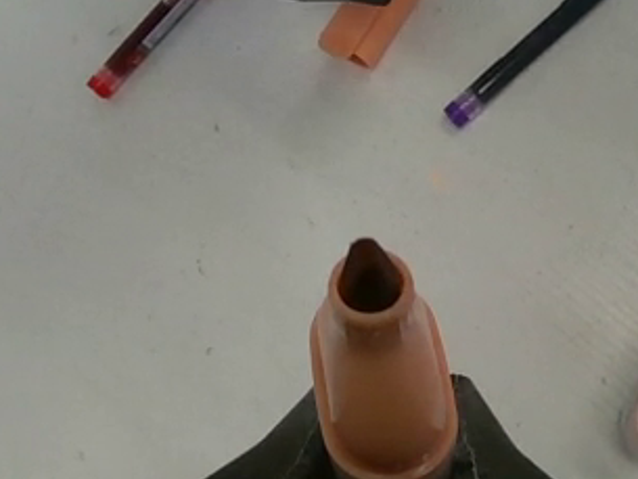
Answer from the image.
> Tell me the distance between the camera and point (99, 450).
A: 13 inches
B: 8 inches
C: 21 inches
D: 33 inches
A
> Tell me the distance from the viewpoint to point (262, 195).
A: 28 inches
B: 60 inches
C: 13 inches
D: 130 inches
C
> Say how far point (151, 128) is from point (312, 118).
A: 3 inches
B: 2 inches
C: 1 inch
A
> At what distance from the camera does point (312, 118) appear?
A: 6 inches
B: 3 inches
C: 13 inches
C
> How far does the camera sit from point (151, 128)?
A: 14 inches
B: 29 inches
C: 7 inches
A
> From the camera, how far is point (285, 82)?
A: 13 inches
B: 25 inches
C: 7 inches
A
> Camera distance of point (304, 111)?
A: 20 inches
B: 13 inches
C: 30 inches
B
> how about point (40, 452), is it farther than 7 inches from the camera
A: No
B: Yes
B
